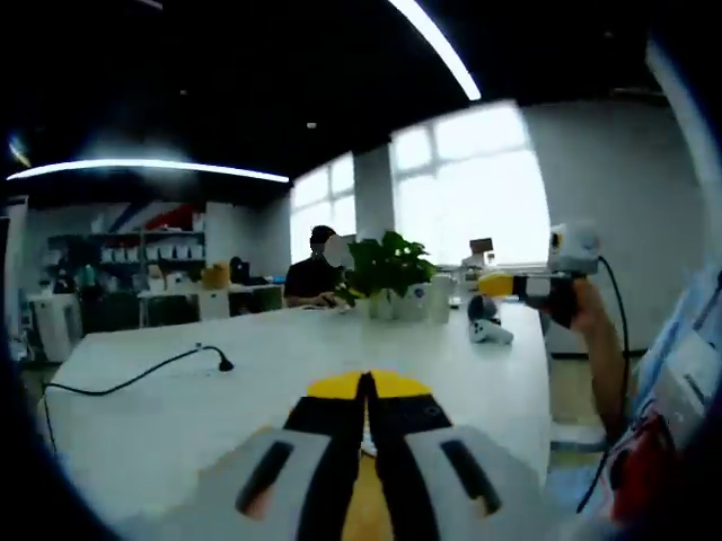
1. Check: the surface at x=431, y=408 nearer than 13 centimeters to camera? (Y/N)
Y
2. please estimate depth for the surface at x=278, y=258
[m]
around 4.641 meters
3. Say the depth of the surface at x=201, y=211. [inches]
around 156.4 inches
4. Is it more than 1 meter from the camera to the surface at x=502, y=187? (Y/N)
Y
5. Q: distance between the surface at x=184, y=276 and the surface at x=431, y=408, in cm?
around 329.1 centimeters
